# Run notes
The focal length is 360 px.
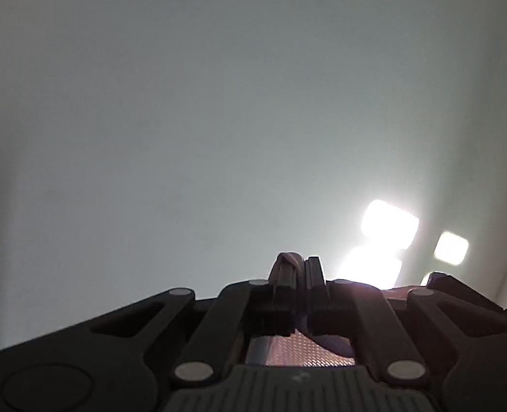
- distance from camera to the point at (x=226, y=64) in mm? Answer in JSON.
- {"answer_mm": 630}
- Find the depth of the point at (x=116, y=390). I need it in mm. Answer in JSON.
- {"answer_mm": 59}
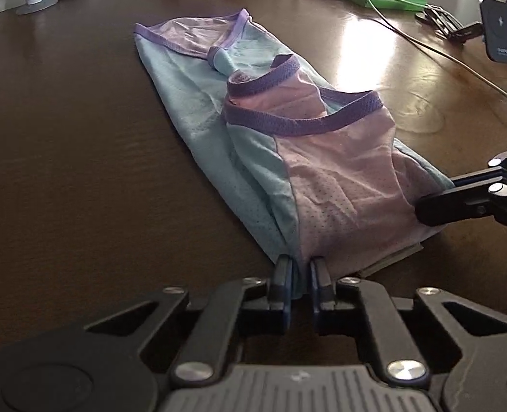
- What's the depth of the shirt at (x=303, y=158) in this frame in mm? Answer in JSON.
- {"answer_mm": 185}
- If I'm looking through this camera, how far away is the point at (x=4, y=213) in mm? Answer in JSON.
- {"answer_mm": 191}
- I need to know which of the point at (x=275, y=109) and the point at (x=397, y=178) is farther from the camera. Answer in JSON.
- {"answer": "point at (x=275, y=109)"}
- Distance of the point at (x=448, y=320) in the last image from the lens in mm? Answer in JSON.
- {"answer_mm": 72}
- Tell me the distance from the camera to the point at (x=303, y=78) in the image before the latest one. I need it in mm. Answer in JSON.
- {"answer_mm": 685}
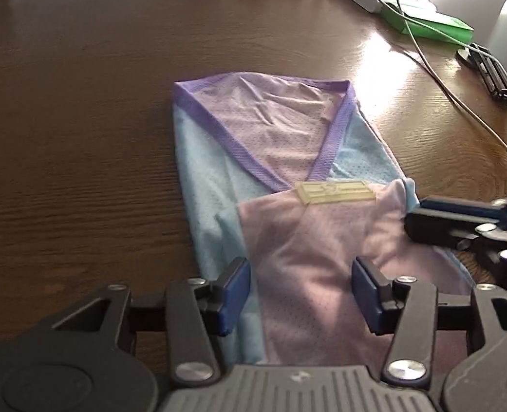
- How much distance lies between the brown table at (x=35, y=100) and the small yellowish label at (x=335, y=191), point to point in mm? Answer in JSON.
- {"answer_mm": 225}
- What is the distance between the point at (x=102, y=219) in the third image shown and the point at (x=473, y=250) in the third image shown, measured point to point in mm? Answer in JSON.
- {"answer_mm": 190}
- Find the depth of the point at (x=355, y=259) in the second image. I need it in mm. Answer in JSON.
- {"answer_mm": 166}
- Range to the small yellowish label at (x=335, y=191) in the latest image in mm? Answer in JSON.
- {"answer_mm": 199}
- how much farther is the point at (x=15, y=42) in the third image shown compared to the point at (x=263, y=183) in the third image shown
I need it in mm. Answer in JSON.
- {"answer_mm": 56}
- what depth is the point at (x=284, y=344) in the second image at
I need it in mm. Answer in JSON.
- {"answer_mm": 152}
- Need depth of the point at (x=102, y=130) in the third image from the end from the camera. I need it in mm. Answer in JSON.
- {"answer_mm": 586}
